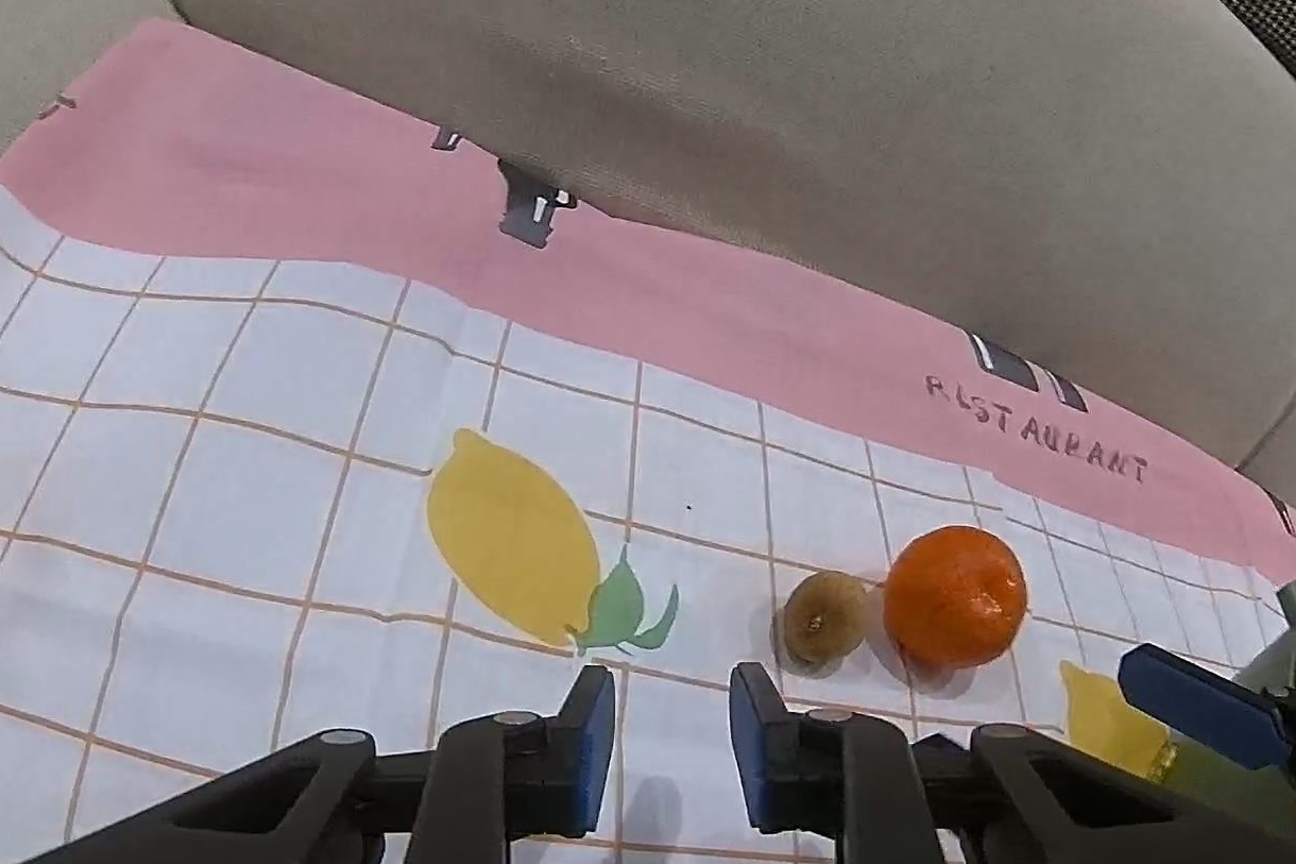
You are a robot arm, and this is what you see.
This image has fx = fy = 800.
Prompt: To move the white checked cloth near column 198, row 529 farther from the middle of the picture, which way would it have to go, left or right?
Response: left

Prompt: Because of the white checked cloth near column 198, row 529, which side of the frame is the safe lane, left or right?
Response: right

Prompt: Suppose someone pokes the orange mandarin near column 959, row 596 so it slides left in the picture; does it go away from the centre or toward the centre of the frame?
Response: toward the centre

